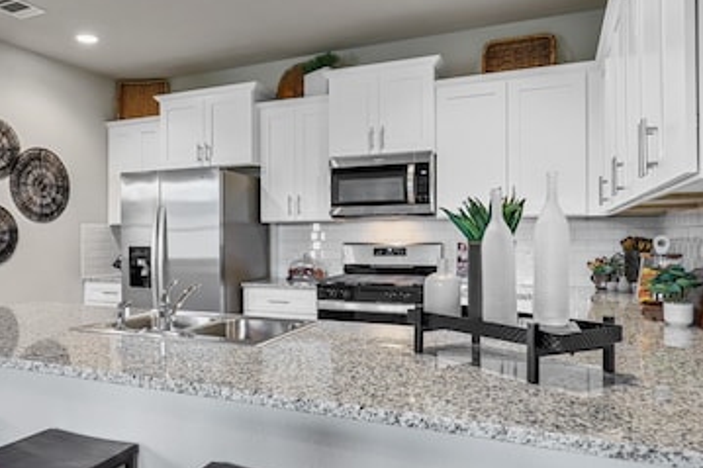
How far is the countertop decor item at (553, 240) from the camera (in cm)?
125.3
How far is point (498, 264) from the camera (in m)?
1.33
